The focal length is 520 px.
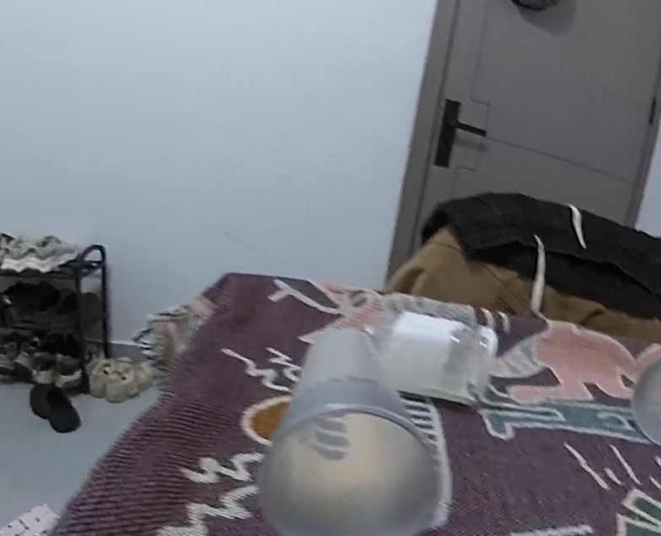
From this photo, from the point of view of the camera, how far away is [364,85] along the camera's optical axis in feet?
5.576

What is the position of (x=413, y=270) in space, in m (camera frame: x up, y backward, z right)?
(-0.002, -0.794, 0.126)

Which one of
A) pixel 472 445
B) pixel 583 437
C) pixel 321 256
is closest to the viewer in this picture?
pixel 472 445

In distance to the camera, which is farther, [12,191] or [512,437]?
[12,191]

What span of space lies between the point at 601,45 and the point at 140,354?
6.864 feet

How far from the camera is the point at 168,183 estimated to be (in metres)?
1.786

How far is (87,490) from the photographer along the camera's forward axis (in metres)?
0.211

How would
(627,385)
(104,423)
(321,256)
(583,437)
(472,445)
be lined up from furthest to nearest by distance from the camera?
(321,256)
(104,423)
(627,385)
(583,437)
(472,445)

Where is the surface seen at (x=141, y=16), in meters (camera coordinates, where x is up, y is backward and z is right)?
(0.946, -1.635, -0.661)

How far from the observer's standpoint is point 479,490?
0.301 m

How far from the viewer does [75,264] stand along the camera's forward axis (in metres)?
1.666

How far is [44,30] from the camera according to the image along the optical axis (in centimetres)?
163.0

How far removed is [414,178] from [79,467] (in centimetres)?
141.1

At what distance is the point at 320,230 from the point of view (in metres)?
1.823

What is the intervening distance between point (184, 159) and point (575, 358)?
1.537 metres

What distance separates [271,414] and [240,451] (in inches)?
2.10

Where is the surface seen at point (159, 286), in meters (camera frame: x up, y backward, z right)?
(-0.044, -1.877, -0.633)

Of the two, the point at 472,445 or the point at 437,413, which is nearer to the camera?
the point at 472,445

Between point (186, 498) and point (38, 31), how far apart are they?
2.038 m

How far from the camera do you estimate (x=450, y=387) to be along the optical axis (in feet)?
1.293

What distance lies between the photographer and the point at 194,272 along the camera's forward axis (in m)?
1.864

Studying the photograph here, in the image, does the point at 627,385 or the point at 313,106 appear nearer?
the point at 627,385

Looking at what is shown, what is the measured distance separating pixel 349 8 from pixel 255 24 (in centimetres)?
31.1
